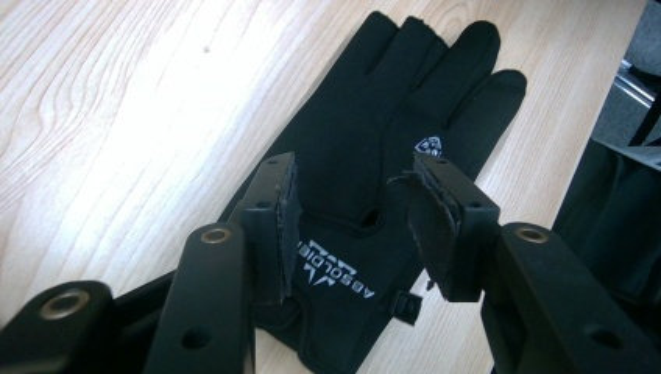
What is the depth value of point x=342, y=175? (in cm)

Point x=342, y=175 sits about 17.5 centimeters away.

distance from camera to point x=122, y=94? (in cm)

Estimated at 18.6 centimeters.

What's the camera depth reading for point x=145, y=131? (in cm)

18.4 centimeters, roughly.

